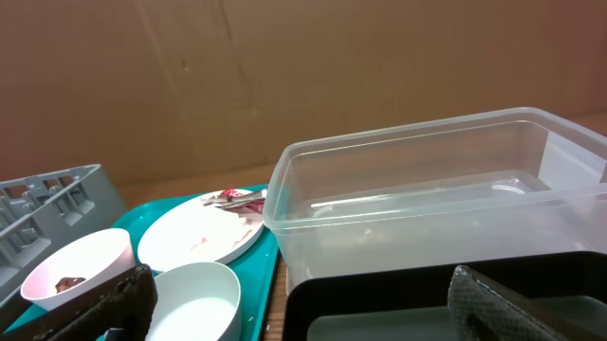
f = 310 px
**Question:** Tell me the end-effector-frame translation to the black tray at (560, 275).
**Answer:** 21.1 cm right; 11.1 cm down; 12.0 cm forward

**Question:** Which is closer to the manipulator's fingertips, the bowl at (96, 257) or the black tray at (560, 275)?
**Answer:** black tray

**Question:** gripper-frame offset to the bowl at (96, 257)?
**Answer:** 28.3 cm left; 21.4 cm down; 25.7 cm forward

